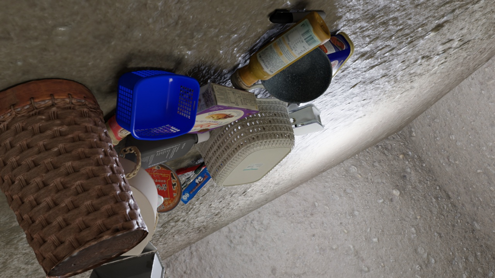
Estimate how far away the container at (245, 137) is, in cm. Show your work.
Edge pixels: (209, 174), (289, 117)
True size ≈ 22.6 cm
Apparent size = √((289 - 209)² + (174 - 117)²) = 98 px
Focal length ≈ 350 px
Depth = focal length · true size / apparent size = 350 · 22.6 / 98 = 80.7 cm
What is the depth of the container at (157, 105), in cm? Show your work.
Edge pixels: (116, 105), (197, 105)
True size ≈ 11.9 cm
Apparent size = 197 - 116 = 81 px
Depth = focal length · true size / apparent size = 350 · 11.9 / 81 = 51.4 cm
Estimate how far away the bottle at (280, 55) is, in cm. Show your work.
Edge pixels: (236, 87), (325, 22)
True size ≈ 19.0 cm
Apparent size = √((325 - 236)² + (87 - 22)²) = 110 px
Depth = focal length · true size / apparent size = 350 · 19.0 / 110 = 60.5 cm
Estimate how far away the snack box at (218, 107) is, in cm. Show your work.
Edge pixels: (186, 132), (258, 107)
True size ≈ 13.8 cm
Apparent size = √((258 - 186)² + (132 - 107)²) = 76 px
Depth = focal length · true size / apparent size = 350 · 13.8 / 76 = 63.6 cm
